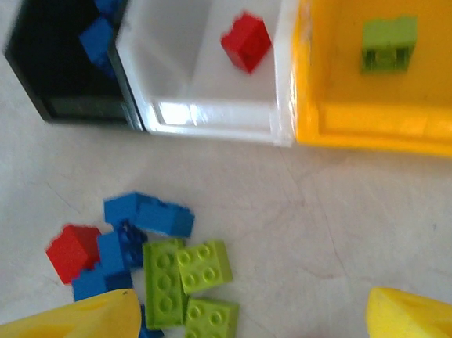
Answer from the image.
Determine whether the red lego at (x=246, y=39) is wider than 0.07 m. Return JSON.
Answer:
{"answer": false}
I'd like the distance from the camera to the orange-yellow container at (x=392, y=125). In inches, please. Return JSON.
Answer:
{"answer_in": 7.1}
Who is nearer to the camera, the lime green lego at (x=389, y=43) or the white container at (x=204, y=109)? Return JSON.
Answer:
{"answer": "lime green lego"}
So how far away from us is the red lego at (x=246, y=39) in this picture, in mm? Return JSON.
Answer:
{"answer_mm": 229}
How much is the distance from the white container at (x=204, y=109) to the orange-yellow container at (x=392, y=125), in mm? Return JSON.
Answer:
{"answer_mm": 126}
